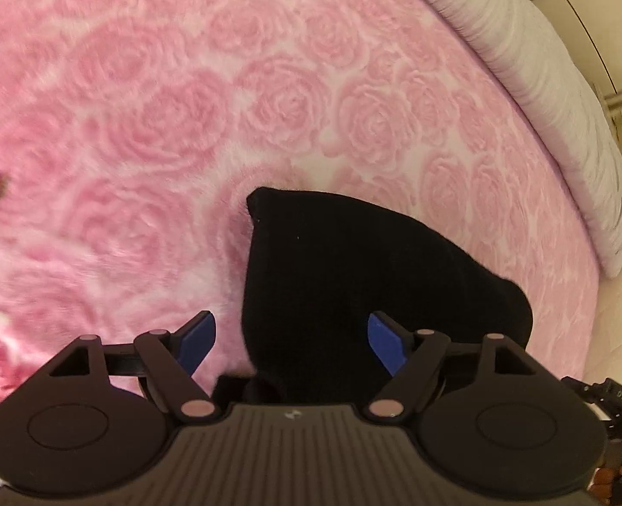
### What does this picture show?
A robot gripper is above a piece of black cloth lying on a pink cover with a rose pattern.

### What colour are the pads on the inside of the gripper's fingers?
Blue

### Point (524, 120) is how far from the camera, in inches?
23.6 inches

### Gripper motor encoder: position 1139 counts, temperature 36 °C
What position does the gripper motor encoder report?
1139 counts

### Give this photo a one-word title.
Fabric

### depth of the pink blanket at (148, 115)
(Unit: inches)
9.8 inches

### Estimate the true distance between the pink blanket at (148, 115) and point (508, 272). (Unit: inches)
23.5 inches

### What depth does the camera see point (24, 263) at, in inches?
7.2 inches

